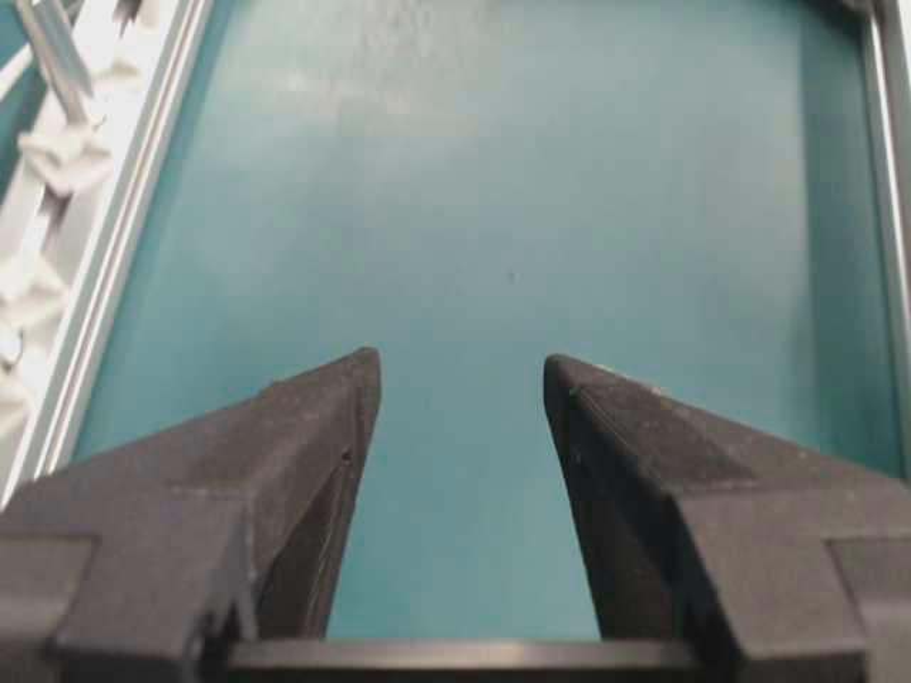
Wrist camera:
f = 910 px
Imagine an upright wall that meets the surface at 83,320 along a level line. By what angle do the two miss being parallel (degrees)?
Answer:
2 deg
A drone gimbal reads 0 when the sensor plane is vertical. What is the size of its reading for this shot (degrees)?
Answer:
65 deg
